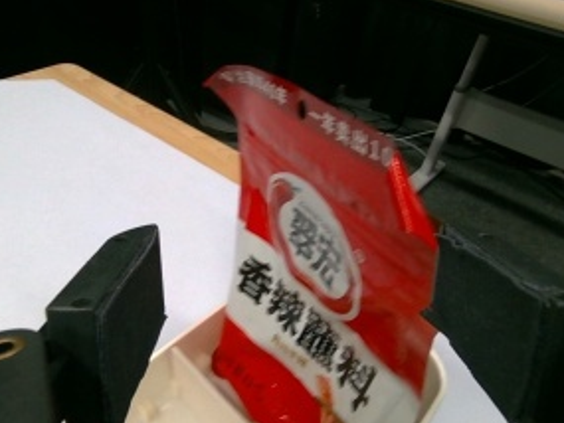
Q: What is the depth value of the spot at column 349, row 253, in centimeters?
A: 17.4 centimeters
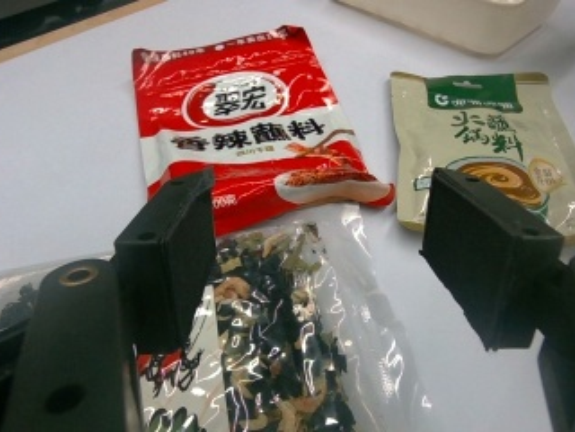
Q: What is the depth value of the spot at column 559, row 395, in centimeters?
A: 6.6 centimeters
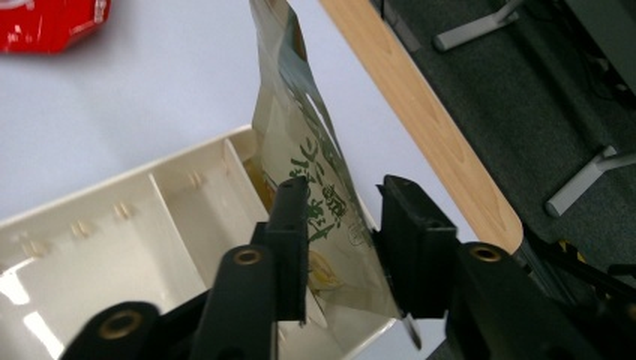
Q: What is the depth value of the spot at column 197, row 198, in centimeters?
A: 23.9 centimeters
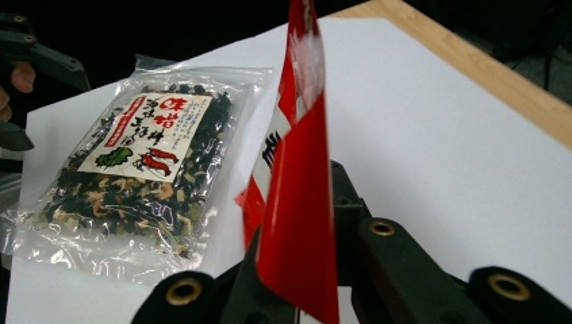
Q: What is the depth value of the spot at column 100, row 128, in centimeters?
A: 32.0 centimeters
